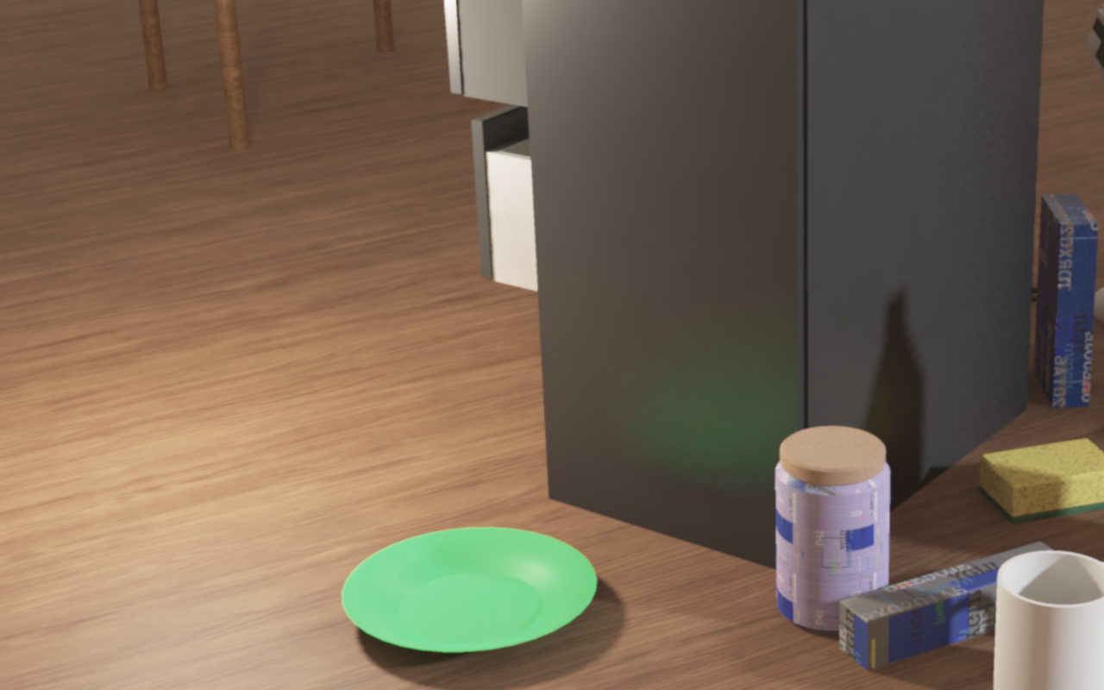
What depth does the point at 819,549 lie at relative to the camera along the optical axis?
161.4 centimetres

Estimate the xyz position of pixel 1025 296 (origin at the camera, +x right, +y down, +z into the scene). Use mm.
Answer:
(438, -45, 1959)

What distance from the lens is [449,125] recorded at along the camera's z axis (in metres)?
3.000

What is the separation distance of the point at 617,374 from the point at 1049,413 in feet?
1.547

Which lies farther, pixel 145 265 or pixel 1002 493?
pixel 145 265

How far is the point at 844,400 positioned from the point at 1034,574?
0.778 ft

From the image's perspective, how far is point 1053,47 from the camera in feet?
10.634

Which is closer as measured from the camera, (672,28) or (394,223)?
(672,28)

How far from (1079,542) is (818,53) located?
19.18 inches

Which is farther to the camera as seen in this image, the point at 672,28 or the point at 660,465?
the point at 660,465

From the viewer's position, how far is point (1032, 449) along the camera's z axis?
1.848 meters

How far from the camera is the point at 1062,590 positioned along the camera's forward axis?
1564 mm

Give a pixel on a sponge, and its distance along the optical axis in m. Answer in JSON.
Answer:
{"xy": [1044, 480], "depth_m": 1.792}

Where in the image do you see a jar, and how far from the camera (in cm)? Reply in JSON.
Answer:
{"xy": [830, 523], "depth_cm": 160.3}

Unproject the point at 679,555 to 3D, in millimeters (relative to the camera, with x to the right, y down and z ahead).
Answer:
(107, 177, 1776)

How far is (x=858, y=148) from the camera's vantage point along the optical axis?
166.0cm

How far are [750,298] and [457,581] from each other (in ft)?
1.109

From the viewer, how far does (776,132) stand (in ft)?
5.253

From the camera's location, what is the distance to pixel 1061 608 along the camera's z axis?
1.481m
